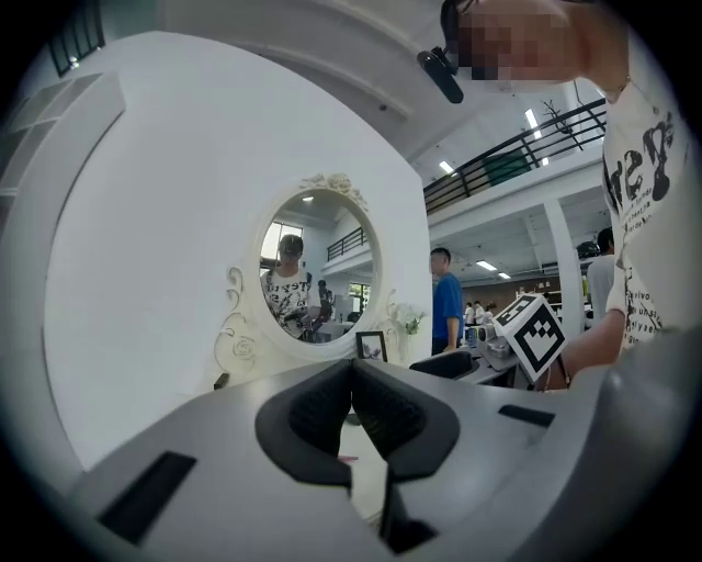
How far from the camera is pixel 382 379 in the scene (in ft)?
0.26

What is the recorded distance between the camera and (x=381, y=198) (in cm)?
82.6

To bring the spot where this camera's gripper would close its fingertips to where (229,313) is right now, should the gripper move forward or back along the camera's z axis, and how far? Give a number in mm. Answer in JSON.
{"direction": "forward", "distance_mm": 328}

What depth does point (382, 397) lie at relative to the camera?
0.245 ft

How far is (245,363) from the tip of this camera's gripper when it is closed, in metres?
0.51

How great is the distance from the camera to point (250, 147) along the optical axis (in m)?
0.51

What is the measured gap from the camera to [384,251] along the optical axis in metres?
0.77

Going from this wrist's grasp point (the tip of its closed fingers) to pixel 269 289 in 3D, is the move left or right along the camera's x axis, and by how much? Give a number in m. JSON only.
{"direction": "left", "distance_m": 0.275}

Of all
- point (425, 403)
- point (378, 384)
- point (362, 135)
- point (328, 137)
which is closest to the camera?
point (425, 403)

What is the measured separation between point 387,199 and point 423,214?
39.5 cm

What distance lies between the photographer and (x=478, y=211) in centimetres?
203.1

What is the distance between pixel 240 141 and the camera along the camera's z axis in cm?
49.3

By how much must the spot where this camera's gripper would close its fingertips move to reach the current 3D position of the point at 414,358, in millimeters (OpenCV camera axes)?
(335, 372, 708)

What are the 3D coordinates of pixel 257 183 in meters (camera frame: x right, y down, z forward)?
(-0.354, -0.365, 0.527)

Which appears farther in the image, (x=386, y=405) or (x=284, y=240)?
(x=284, y=240)

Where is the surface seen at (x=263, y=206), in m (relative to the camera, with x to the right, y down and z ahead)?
(-0.297, -0.251, 0.502)

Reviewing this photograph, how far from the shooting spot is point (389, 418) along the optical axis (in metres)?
0.07

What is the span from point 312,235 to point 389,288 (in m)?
0.42

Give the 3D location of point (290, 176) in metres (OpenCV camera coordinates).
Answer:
(-0.246, -0.422, 0.586)

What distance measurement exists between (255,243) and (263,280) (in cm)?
12.3

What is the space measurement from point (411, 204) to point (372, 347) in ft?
3.01

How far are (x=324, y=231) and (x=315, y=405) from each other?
2.169ft

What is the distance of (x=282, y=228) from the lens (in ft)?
1.84

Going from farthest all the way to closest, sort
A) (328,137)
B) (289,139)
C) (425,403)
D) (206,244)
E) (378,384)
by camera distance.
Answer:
(328,137), (289,139), (206,244), (378,384), (425,403)

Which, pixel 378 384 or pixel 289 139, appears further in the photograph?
pixel 289 139

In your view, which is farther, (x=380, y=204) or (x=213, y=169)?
(x=380, y=204)

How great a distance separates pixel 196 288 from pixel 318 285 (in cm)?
42.2
